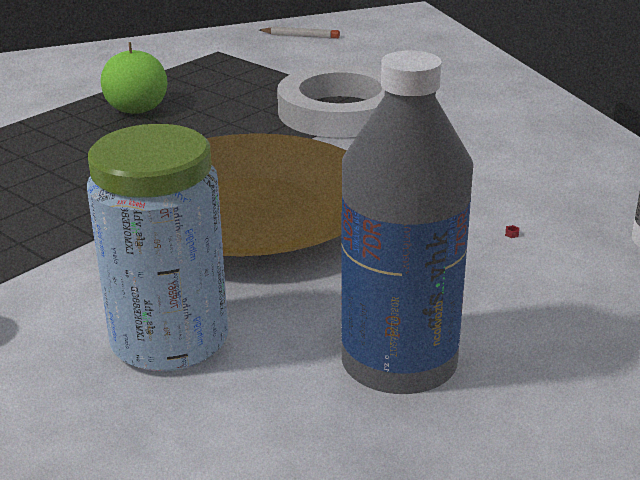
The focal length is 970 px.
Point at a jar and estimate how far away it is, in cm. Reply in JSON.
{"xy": [158, 245], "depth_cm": 52.2}
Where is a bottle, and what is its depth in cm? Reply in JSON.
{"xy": [404, 235], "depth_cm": 50.0}
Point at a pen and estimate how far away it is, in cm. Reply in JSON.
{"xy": [302, 32], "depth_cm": 108.5}
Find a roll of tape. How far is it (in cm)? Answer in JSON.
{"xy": [329, 86], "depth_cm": 92.8}
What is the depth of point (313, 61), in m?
1.02
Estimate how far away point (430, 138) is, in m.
0.49
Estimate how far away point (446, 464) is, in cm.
50.4
